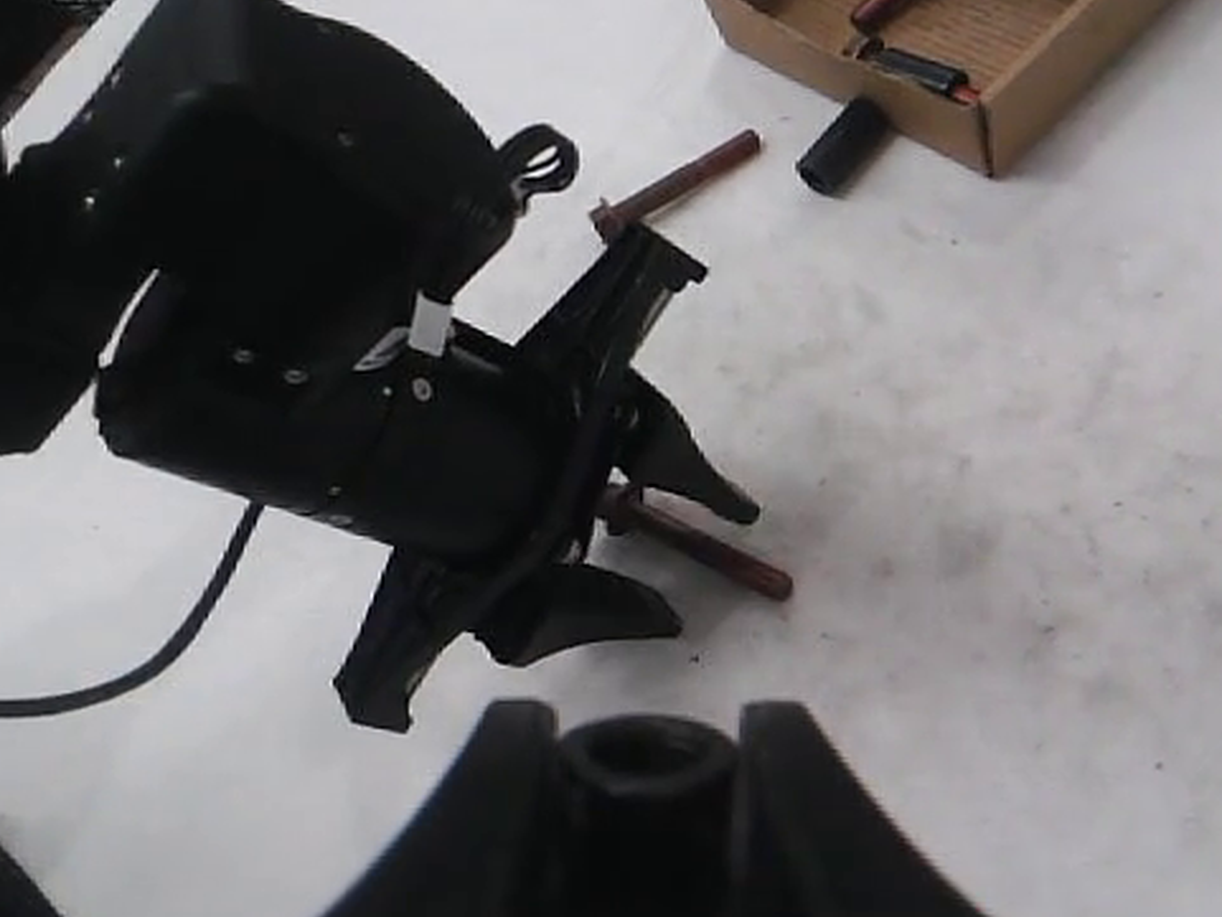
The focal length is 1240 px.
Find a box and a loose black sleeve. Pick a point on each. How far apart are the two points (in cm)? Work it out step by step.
Box: pixel (1108, 26), depth: about 43.7 cm
Loose black sleeve: pixel (847, 143), depth: about 46.6 cm
Offset across the image: about 9.3 cm
Depth offset = 46.6 - 43.7 = 2.9 cm
Distance = sqrt(offset across the image^2 + depth offset^2) = sqrt(9.3^2 + 2.9^2) = 9.7 cm
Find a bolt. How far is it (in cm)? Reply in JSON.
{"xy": [740, 562], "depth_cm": 40.6}
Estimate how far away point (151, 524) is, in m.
0.53
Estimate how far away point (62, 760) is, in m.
0.48
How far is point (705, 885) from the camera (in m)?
0.11
